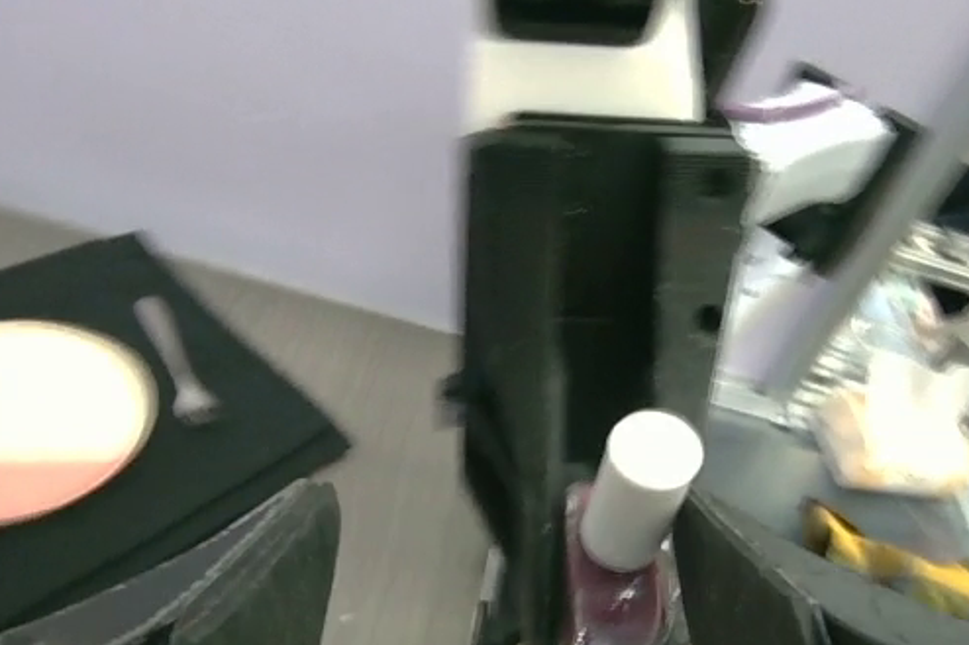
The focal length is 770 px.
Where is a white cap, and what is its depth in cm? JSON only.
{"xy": [652, 459], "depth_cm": 12.6}
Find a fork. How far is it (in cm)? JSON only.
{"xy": [195, 404], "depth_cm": 65.8}
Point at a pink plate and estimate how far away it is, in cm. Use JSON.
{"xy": [16, 414], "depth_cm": 60.5}
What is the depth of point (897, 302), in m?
1.098
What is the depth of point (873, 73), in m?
0.636
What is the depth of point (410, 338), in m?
0.805
